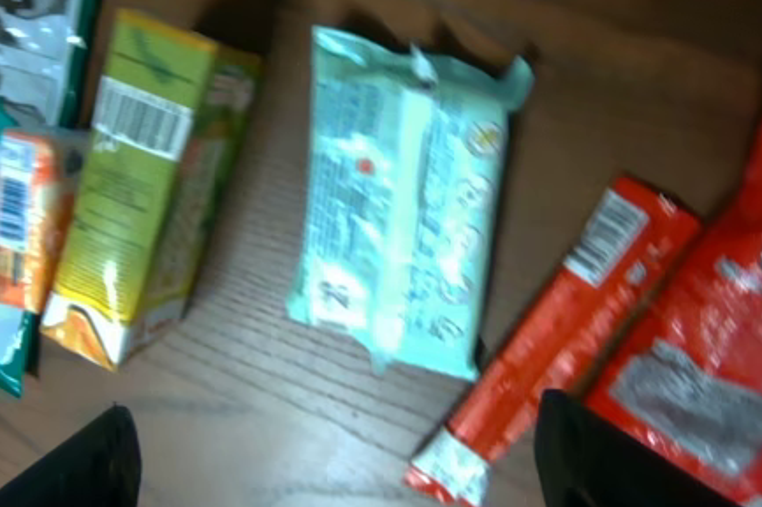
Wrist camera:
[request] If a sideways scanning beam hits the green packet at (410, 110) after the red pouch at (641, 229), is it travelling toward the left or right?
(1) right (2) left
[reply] 2
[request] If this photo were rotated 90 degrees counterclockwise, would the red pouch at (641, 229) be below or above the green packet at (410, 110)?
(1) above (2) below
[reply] 1
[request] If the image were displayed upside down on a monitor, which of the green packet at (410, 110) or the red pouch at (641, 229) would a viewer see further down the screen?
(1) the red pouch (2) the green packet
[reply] 2
